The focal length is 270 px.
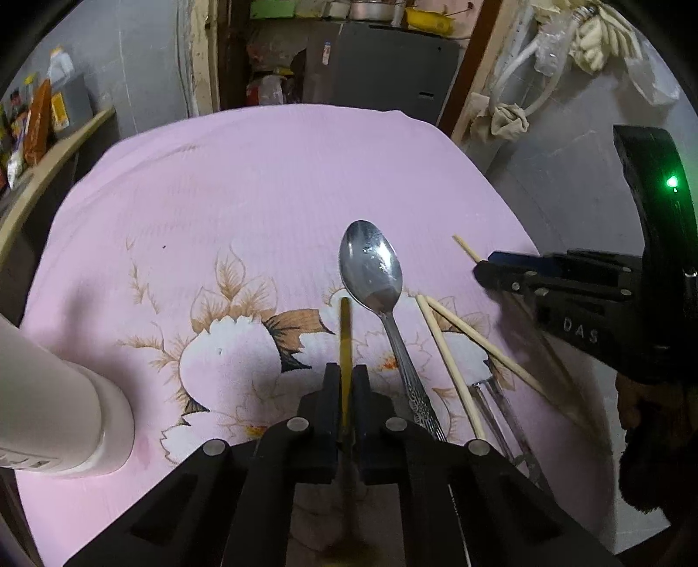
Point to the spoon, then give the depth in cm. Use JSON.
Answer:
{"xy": [371, 266], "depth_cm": 14.4}

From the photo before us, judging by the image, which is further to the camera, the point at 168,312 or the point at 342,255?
the point at 342,255

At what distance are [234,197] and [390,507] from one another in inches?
8.20

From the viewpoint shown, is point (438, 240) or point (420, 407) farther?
point (438, 240)

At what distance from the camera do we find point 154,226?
0.146 metres

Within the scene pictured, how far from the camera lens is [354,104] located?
795mm

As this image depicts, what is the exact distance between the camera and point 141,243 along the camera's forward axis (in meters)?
0.139

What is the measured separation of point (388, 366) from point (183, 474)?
0.336 feet

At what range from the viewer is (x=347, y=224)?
0.569 ft

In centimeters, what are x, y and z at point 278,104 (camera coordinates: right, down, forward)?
(-35.8, -108.6, 113.2)

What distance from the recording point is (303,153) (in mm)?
206

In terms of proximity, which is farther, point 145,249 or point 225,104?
point 225,104

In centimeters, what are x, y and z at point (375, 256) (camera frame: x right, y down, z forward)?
(1.7, -2.6, 14.6)

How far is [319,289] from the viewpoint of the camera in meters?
0.146

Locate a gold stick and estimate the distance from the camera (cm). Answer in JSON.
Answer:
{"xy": [345, 336], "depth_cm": 13.4}

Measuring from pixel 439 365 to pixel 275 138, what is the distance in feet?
0.764

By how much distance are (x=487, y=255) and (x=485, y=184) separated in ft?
0.397

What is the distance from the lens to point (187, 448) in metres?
0.095

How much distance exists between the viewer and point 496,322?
155mm
